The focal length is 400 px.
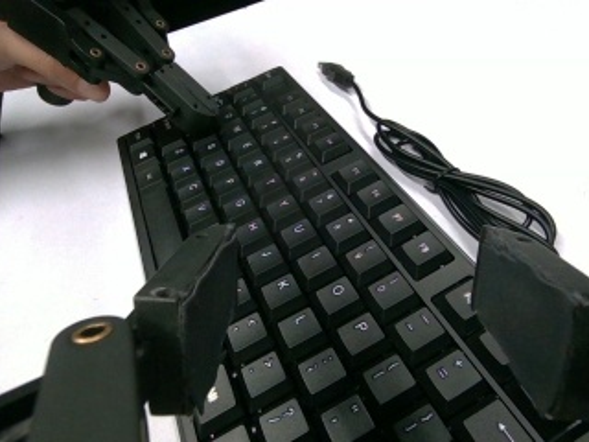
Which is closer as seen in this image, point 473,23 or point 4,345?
point 4,345

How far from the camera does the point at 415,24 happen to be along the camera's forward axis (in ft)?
1.098

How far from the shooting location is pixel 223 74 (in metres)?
0.344

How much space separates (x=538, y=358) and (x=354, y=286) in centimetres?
9.6

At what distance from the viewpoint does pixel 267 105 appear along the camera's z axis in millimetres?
264

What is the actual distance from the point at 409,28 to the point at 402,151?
0.572 ft

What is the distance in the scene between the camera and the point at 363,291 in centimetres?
16.1

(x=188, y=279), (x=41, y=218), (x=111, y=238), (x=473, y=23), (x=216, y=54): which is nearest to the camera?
(x=188, y=279)

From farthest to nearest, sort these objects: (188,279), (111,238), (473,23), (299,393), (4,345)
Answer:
(473,23) → (111,238) → (4,345) → (299,393) → (188,279)

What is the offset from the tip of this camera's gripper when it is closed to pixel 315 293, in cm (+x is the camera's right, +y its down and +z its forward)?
(-0.6, 2.3, 5.1)

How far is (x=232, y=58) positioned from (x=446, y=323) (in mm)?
305

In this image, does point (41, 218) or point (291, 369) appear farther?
point (41, 218)

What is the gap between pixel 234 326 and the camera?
16.2 cm

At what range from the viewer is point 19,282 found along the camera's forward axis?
0.231m

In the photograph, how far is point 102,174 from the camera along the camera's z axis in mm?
284

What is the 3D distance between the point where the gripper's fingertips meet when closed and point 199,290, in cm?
5.1

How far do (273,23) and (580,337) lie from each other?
15.75 inches

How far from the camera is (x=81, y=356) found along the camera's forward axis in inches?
2.37

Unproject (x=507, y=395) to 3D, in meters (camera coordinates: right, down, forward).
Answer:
(0.069, 0.056, 0.125)

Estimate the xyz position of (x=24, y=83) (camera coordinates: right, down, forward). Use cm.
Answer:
(-18.3, -9.3, 28.1)

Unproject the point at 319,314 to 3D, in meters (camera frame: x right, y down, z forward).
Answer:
(0.010, 0.037, 0.161)

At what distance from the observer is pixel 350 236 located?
0.176 m

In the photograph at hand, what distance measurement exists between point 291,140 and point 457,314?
13.4 centimetres

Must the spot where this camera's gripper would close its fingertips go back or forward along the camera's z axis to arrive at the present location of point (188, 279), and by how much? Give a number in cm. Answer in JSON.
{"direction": "back", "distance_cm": 3.9}

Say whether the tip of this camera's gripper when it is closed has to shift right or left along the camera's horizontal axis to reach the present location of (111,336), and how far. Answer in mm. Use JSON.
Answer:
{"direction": "left", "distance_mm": 44}

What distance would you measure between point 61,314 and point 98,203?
80 millimetres

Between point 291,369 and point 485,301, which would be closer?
point 485,301
